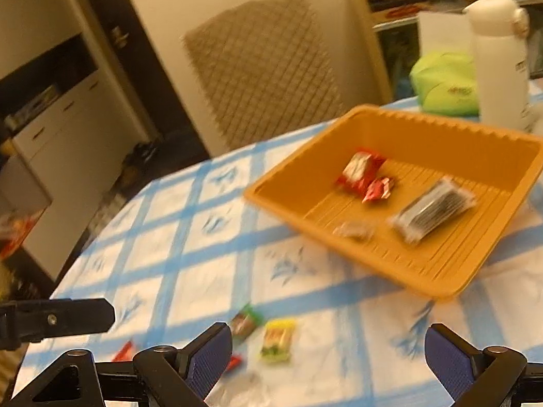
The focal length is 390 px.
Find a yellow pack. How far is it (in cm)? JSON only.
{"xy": [278, 340], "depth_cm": 33.3}
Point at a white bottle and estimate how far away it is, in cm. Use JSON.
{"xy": [500, 58], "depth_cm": 37.1}
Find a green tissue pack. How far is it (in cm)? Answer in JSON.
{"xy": [444, 84], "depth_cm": 50.2}
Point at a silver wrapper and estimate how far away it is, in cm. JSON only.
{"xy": [247, 402], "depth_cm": 29.6}
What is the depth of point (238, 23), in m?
1.03
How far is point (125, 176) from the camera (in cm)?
262.5
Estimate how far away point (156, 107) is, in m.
3.00
